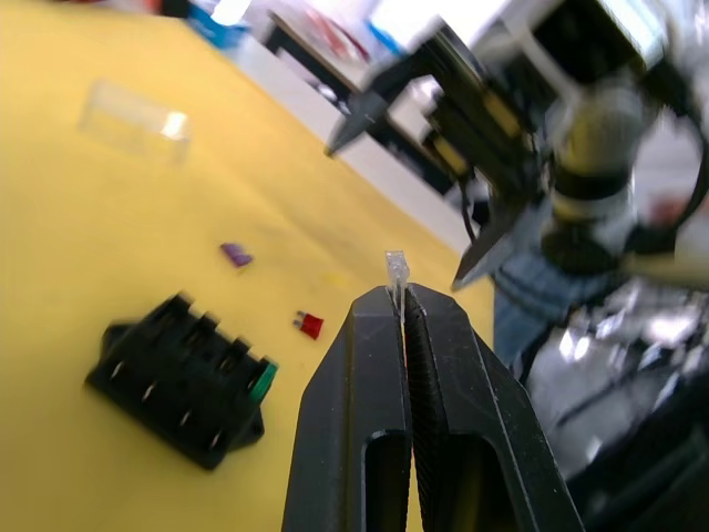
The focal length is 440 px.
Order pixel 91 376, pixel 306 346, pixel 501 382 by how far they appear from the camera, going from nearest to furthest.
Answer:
pixel 501 382 < pixel 91 376 < pixel 306 346

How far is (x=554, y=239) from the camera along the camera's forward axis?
0.357m

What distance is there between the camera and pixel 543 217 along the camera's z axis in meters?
0.193

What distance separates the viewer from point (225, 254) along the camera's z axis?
0.284 meters

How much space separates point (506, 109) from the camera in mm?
193

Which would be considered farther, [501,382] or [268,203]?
[268,203]

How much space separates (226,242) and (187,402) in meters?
0.140

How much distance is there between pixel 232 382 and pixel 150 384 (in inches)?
1.25

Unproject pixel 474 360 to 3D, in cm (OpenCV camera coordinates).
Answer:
(1.9, 1.6, 6.8)

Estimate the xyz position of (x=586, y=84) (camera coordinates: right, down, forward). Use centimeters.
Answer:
(9.9, -7.5, 18.4)

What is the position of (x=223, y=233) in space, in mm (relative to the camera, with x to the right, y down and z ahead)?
(-90, -19, 299)

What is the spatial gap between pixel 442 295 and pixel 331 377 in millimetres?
30

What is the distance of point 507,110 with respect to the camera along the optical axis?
193mm

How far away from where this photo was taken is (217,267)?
27.1 cm

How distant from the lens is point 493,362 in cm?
7.0

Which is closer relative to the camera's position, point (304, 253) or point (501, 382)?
point (501, 382)

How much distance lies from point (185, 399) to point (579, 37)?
0.703 feet

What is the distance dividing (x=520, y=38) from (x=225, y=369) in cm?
19.0

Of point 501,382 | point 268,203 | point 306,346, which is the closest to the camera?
point 501,382

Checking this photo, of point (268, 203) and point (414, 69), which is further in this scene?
point (268, 203)

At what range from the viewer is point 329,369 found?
70 mm

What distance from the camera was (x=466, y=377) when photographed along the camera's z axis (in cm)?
6.5

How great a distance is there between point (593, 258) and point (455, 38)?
242 mm
